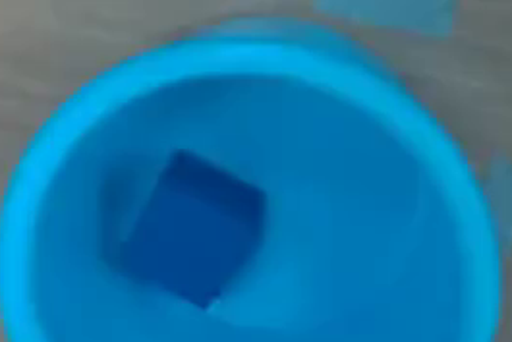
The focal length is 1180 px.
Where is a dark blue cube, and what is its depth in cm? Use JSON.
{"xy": [194, 234], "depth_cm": 27.5}
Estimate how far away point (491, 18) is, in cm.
29.0
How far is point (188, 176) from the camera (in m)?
0.282
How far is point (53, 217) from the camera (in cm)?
24.7
